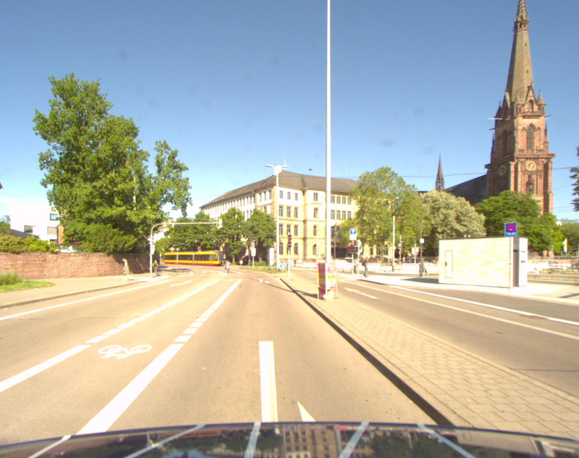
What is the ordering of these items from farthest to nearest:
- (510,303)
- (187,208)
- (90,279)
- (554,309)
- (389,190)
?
1. (389,190)
2. (187,208)
3. (90,279)
4. (510,303)
5. (554,309)

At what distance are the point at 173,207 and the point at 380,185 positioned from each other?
43.9m

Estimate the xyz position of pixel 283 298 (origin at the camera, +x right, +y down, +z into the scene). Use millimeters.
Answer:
(-309, 2980, 13409)

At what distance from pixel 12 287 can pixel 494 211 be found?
317 ft

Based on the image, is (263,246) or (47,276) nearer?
(47,276)

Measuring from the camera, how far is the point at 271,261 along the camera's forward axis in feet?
223

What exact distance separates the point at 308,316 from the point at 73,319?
23.3ft

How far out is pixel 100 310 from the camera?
10559 millimetres

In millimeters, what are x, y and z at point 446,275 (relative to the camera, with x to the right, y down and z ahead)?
(9589, 2974, 20620)

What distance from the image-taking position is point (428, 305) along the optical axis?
1197 centimetres

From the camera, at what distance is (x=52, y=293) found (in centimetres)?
1484

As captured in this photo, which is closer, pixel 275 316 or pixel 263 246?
pixel 275 316

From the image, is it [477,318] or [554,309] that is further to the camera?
[554,309]

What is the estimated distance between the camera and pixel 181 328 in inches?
300

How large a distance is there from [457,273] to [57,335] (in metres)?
20.5

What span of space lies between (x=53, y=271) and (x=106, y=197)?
388 inches

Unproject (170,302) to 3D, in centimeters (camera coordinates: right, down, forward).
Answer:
(-503, 304, 1255)

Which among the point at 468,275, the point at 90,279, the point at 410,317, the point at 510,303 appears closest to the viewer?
the point at 410,317

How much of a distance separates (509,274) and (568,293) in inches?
102

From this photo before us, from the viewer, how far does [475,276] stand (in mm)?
19467

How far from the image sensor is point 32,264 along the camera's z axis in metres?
22.8

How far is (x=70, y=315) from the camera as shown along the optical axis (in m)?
9.48

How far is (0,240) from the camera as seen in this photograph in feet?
70.7
